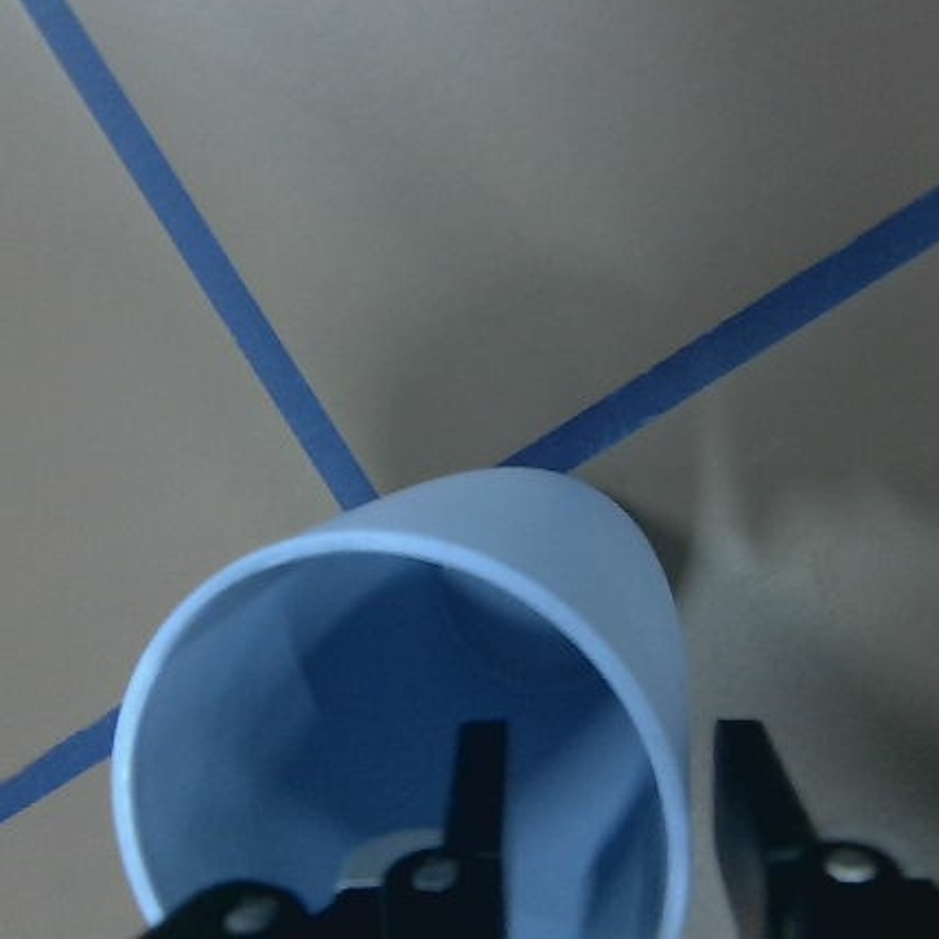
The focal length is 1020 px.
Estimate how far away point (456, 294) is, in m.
0.233
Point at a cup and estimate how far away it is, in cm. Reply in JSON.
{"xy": [403, 764], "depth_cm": 20.8}
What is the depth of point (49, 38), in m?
0.241
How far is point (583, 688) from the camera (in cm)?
23.2
